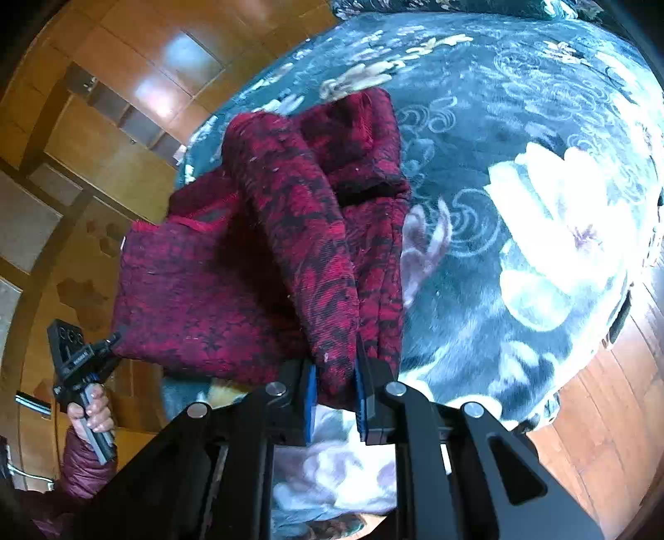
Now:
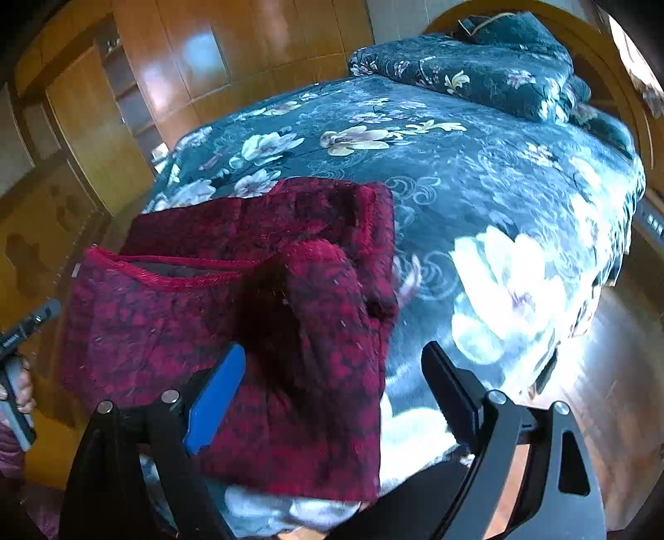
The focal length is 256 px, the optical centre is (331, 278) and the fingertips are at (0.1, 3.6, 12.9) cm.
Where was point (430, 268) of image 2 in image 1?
[462, 213]
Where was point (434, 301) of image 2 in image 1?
[473, 258]
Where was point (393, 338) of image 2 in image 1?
[424, 313]
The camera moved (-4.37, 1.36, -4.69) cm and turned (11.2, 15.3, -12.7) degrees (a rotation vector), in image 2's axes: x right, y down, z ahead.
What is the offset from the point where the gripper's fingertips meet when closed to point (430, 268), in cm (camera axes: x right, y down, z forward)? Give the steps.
Match in image 1: (462, 213)
Lens distortion: too large to triangulate
Depth by eye ≈ 23.7 cm
Right of the camera ≈ 9.7 cm
Down from the camera ≈ -0.9 cm
From the fingertips = (right, down, depth) - fingertips = (9.7, -0.9, 23.7) - (0.1, 3.6, 12.9) = (9.6, -4.5, 10.8) cm
If I closed now, would that point be between the fingertips? no
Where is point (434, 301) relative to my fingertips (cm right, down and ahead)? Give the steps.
Match in image 1: (473, 258)
Lens distortion: too large to triangulate
Depth by eye ≈ 22.0 cm
Right of the camera ≈ 9.4 cm
Down from the camera ≈ 2.2 cm
From the fingertips = (right, down, depth) - fingertips = (9.4, 2.2, 22.0) - (0.1, 3.6, 12.9) = (9.3, -1.4, 9.1) cm
If I closed now, would that point be between the fingertips? no
